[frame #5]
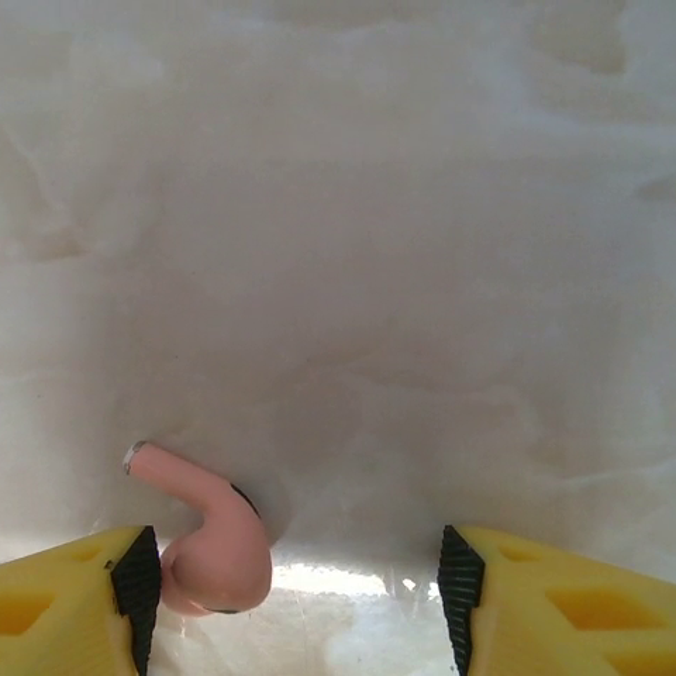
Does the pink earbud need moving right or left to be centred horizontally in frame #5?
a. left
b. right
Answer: b
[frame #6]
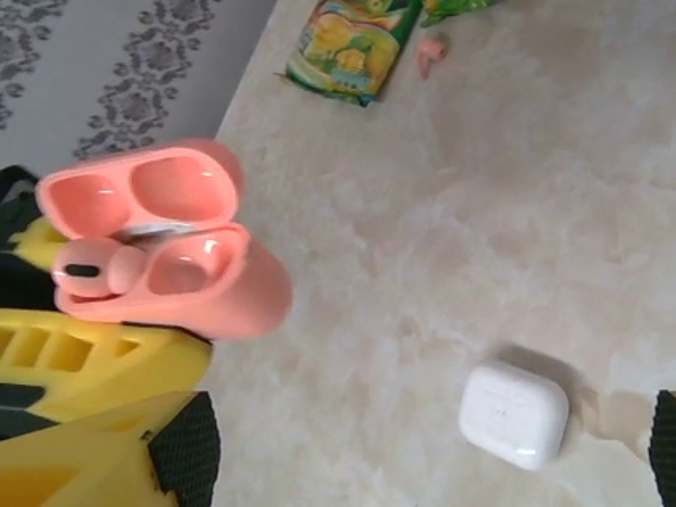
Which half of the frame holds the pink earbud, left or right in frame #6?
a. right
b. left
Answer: b
